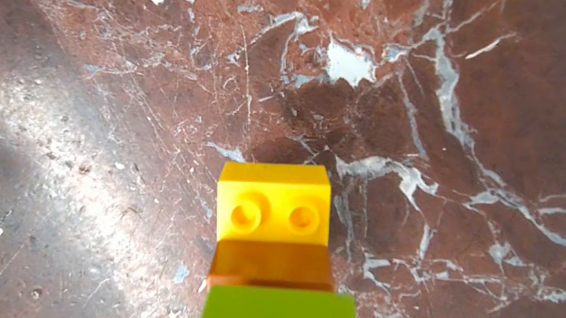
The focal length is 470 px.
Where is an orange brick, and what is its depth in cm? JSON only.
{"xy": [247, 261], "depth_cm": 12.3}
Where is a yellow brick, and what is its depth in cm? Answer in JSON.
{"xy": [274, 201], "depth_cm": 13.1}
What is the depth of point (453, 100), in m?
0.184
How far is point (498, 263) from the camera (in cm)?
19.4
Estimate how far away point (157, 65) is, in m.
0.183
